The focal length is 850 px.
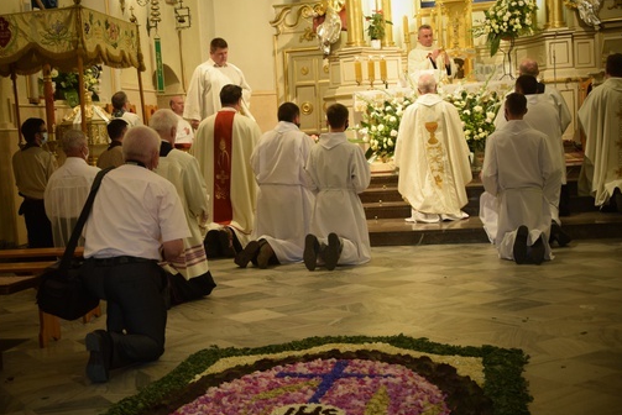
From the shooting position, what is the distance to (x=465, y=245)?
9.26 meters

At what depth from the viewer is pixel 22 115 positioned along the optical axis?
1104cm

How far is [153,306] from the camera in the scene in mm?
4978

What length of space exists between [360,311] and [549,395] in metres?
2.20

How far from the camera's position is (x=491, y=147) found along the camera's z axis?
822cm

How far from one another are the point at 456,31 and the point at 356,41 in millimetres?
1939

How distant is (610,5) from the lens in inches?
629

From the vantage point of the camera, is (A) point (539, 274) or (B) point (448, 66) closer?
(A) point (539, 274)

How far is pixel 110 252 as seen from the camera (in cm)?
485

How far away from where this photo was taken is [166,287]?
514 centimetres

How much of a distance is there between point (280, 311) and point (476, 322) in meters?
1.48

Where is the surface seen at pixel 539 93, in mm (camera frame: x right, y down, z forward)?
(2513, -1256, 9586)

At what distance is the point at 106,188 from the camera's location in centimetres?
492

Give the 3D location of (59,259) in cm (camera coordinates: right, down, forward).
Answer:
(-163, 34, 542)

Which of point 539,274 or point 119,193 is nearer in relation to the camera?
point 119,193

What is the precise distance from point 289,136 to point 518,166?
2.26 metres

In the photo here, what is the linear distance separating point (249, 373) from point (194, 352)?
74 cm

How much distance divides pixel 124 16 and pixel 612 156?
26.7ft

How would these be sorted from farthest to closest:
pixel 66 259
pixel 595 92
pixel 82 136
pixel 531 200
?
pixel 595 92 > pixel 531 200 > pixel 82 136 > pixel 66 259

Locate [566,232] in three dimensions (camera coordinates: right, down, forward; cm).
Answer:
(266, 27, 902)

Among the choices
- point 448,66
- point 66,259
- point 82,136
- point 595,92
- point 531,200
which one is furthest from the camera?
point 448,66

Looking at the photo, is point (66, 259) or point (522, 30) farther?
point (522, 30)

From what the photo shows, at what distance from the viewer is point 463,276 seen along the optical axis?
7353mm
